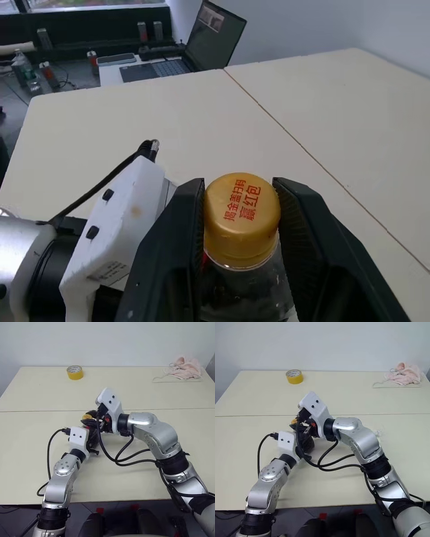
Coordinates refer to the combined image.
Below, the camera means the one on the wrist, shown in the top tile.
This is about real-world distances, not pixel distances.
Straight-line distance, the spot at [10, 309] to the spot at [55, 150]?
Just about 32.8 cm.
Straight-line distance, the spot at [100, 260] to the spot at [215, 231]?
Just about 4.3 cm.
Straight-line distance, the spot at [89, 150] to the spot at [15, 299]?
Just about 30.3 cm.
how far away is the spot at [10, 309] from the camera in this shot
I'd estimate 10.9 cm.
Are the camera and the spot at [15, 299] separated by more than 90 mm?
yes
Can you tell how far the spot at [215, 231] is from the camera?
Roughly 8.3 cm from the viewpoint.
